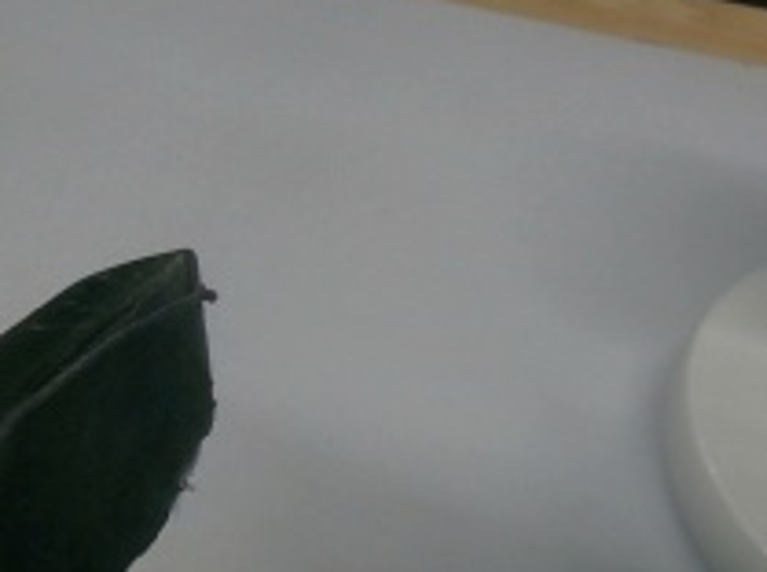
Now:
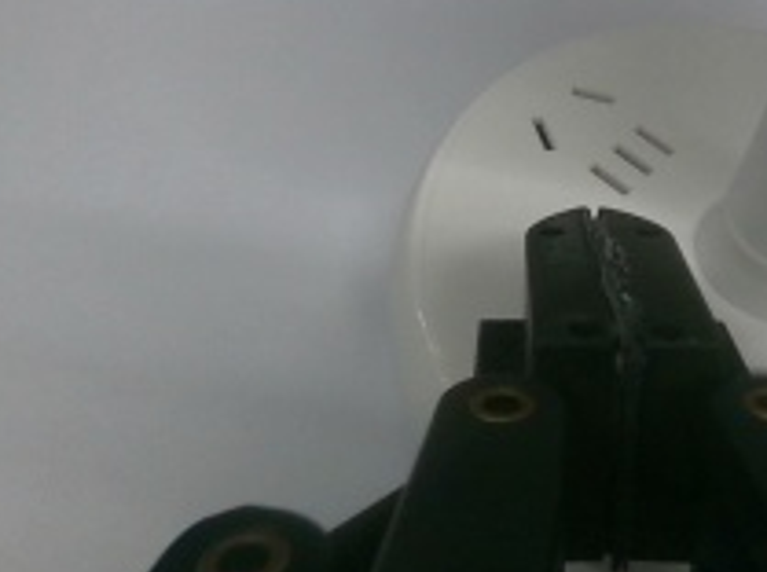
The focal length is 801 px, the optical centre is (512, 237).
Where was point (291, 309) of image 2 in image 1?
[589, 420]
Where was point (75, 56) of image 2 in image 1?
[443, 237]
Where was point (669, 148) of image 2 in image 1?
out of view
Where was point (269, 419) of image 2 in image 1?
[577, 489]
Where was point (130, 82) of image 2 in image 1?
[478, 257]
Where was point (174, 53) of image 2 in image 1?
[506, 240]
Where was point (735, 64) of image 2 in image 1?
out of view
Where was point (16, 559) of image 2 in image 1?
[423, 551]
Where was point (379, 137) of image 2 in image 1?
[646, 310]
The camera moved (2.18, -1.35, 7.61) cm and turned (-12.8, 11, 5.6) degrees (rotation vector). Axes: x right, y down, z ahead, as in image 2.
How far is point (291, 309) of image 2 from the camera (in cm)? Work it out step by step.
Same point in image 1: (589, 420)
Lens distortion: small
Corrected for the turn = (589, 420) rotated by (12.8, -11, -5.6) degrees = (443, 237)
Parallax in x = 443 - 291 = 152 px
Pixels from centre = 443 - 512 = -69 px
Depth = (focal length * move right - pixels from centre * move ahead) / parallax = (801 * 2.18 - (-69) * 7.61) / 152 = (1746.18 - (-525.09)) / 152 = 2271.27 / 152 = 14.9 cm
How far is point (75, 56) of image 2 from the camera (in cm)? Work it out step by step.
Same point in image 1: (443, 237)
Lens distortion: small
Corrected for the turn = (443, 237) rotated by (12.8, -11, -5.6) degrees = (270, 67)
Parallax in x = 270 - 75 = 195 px
Pixels from centre = 270 - 512 = -242 px
Depth = (focal length * move right - pixels from centre * move ahead) / parallax = (801 * 2.18 - (-242) * 7.61) / 195 = (1746.18 - (-1841.62)) / 195 = 3587.8 / 195 = 18.4 cm
